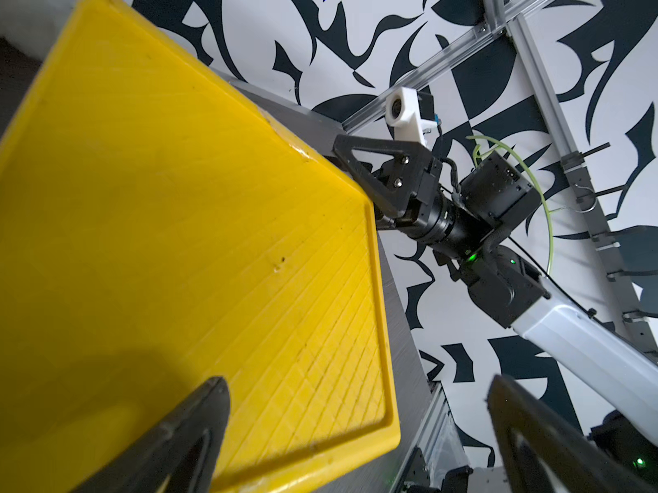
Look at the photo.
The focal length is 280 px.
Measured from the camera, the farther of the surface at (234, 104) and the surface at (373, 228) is the surface at (373, 228).
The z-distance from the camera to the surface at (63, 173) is 10 cm.
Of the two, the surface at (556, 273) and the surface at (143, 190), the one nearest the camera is the surface at (143, 190).
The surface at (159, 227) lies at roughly 12 cm from the camera.
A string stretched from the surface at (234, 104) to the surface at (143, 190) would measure 7 cm.
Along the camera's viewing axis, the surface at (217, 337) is 12 cm out.
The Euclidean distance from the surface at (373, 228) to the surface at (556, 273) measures 58 cm.
